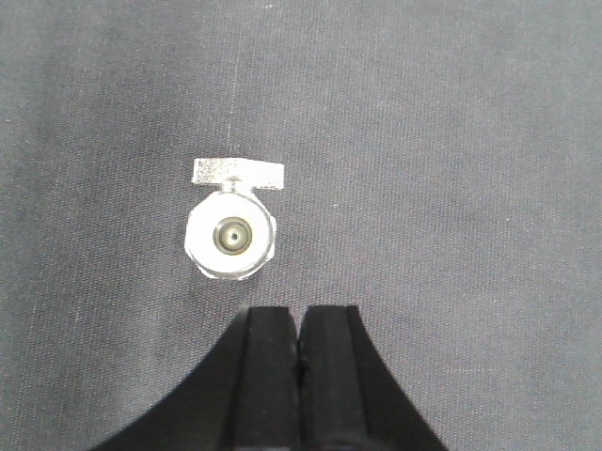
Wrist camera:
Q: Guess how far the surface at column 530, row 61 is from the lens. Reply in plain English.
A: Looks like 307 mm.
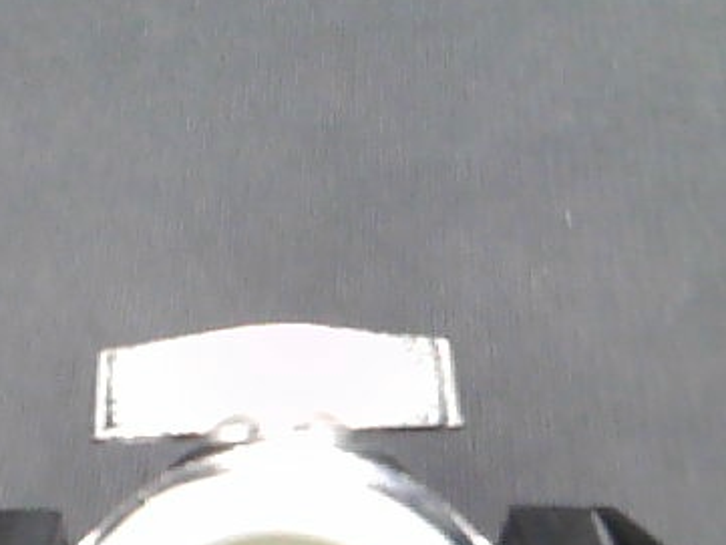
Q: Guess how far the surface at column 67, row 280 is from the lens. Reply in plain English.
A: Looks like 382 mm.
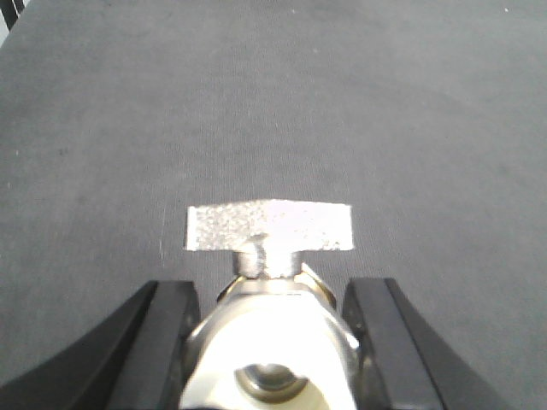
Q: Guess how far the surface at column 267, row 265 is from the lens. Reply in plain English.
A: Looks like 107 mm.
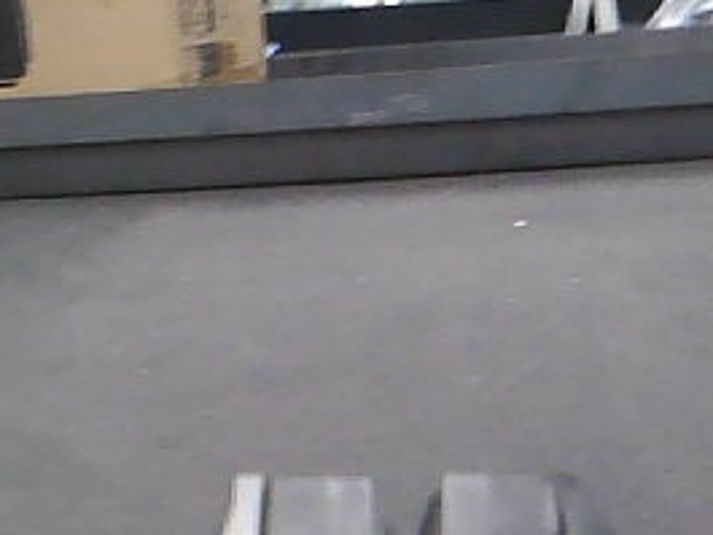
Q: Guess how far the surface at column 200, row 205 is from the lens. Reply in plain English.
A: Looks like 940 mm.
